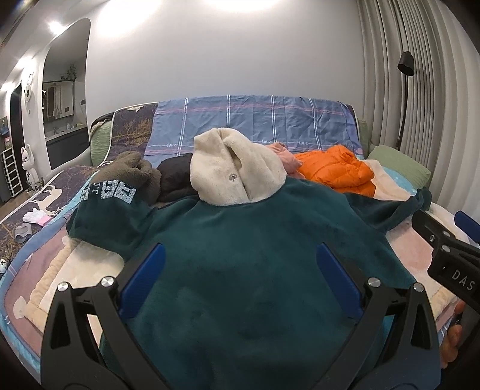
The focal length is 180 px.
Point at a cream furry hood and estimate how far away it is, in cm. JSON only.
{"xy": [232, 169], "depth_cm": 46.2}
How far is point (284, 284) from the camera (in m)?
0.27
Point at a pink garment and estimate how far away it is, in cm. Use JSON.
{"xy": [290, 163], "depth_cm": 51.5}
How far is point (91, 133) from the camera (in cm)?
118.6
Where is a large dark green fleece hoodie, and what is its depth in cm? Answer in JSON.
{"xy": [240, 309], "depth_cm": 22.4}
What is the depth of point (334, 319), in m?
0.20
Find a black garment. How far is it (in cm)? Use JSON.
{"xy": [175, 186], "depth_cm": 49.7}
